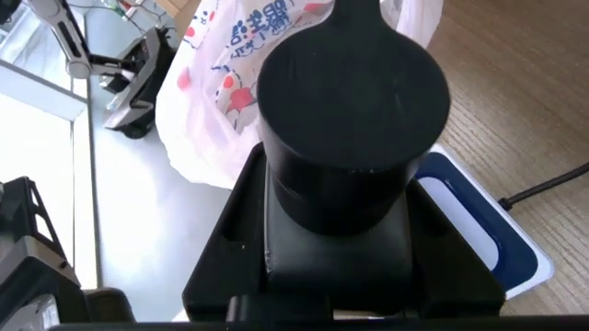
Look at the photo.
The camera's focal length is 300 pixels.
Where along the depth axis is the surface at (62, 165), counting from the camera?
250.1 centimetres
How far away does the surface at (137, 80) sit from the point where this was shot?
179.8 centimetres
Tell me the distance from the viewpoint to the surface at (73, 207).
232.0 centimetres
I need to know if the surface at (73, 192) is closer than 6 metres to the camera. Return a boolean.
true
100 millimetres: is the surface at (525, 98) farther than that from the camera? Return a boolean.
true
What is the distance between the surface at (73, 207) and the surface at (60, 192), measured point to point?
16.9 centimetres
